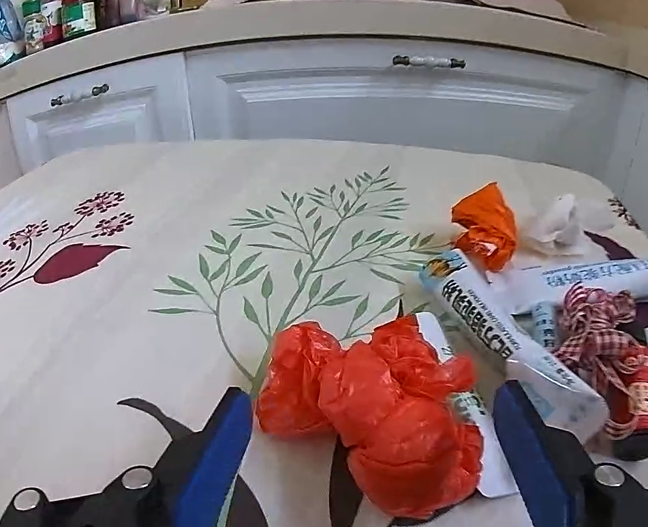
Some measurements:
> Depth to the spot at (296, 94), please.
approximately 0.648 meters
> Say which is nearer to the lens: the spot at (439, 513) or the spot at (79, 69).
the spot at (439, 513)
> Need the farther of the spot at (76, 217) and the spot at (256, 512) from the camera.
the spot at (76, 217)
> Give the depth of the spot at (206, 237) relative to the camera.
approximately 0.300 meters
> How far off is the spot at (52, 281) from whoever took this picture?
approximately 0.264 meters
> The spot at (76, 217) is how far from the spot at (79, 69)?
approximately 0.405 meters
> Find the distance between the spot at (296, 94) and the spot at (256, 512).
approximately 0.634 meters
